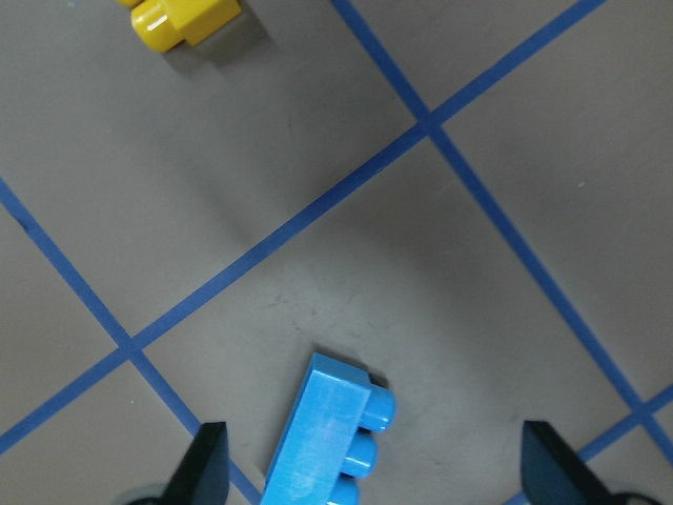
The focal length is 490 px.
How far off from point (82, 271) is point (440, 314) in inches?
8.93

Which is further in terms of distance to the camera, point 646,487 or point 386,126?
point 646,487

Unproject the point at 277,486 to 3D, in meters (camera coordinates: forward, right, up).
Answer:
(0.288, -0.037, -0.137)

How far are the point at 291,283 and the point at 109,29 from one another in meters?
0.187

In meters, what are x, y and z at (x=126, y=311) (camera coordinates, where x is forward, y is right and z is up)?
(0.309, -0.134, -0.036)

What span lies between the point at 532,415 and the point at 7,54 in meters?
0.397

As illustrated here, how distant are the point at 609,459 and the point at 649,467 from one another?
0.094ft

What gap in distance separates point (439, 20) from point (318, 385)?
229 mm

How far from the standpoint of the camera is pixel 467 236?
307mm

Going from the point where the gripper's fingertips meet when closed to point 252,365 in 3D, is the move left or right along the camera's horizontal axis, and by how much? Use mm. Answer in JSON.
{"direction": "left", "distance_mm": 68}

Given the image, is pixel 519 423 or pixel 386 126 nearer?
pixel 386 126

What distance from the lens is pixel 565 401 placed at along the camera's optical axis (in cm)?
32.0

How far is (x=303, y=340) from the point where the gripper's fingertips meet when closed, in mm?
157

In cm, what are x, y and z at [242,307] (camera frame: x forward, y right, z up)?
(31.0, -6.2, -3.4)

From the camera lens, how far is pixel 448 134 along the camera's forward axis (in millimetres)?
300

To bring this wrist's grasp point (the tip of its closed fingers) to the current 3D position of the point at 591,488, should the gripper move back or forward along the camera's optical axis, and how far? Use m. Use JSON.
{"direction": "back", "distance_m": 0.050}

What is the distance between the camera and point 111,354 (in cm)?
31.1

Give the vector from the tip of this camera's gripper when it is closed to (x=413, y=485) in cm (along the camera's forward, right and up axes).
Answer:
(16.5, 3.7, -9.7)

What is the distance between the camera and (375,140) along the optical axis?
300mm

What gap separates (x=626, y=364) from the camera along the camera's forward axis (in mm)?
319

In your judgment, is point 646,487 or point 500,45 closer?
point 500,45

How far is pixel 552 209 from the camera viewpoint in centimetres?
30.6

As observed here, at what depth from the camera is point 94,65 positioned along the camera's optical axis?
0.957ft

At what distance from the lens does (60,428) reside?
31.7 centimetres

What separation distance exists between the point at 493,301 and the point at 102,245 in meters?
0.249
